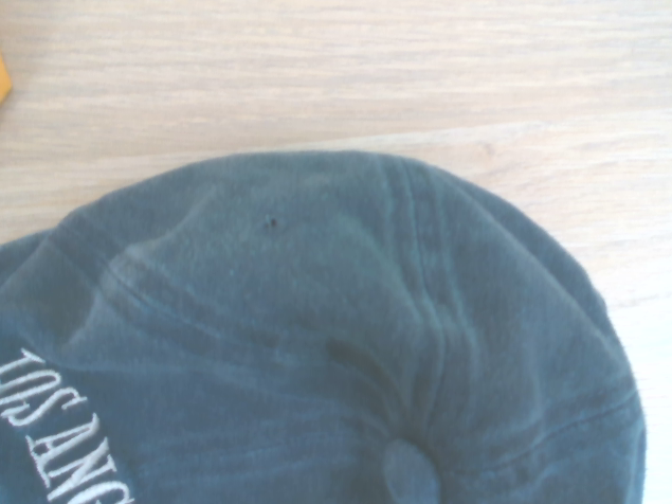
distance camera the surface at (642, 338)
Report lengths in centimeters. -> 24.9 centimeters
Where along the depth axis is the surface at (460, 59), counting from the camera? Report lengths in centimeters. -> 24.8 centimeters
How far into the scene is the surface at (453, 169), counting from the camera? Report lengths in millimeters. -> 245 millimeters
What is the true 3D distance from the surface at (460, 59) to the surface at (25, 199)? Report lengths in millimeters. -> 168 millimeters
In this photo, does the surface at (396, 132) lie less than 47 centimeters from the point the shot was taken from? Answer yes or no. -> Yes
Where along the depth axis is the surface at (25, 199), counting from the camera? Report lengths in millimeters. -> 227 millimeters
